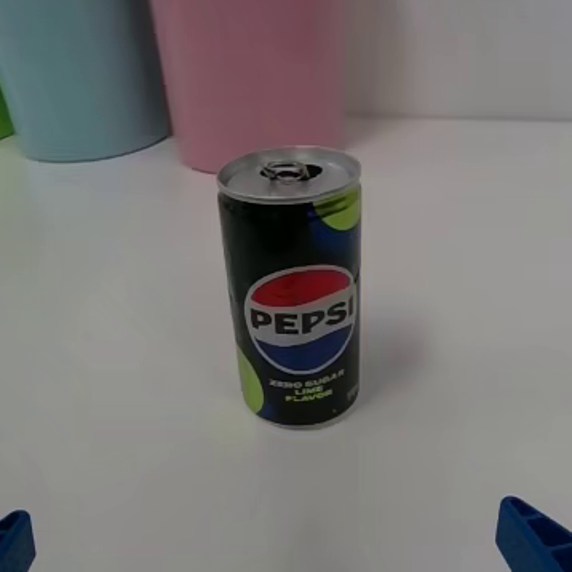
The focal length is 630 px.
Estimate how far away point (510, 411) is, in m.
0.264
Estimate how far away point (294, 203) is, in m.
0.208
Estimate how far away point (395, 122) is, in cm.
60.2
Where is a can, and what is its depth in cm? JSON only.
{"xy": [291, 238], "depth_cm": 21.4}
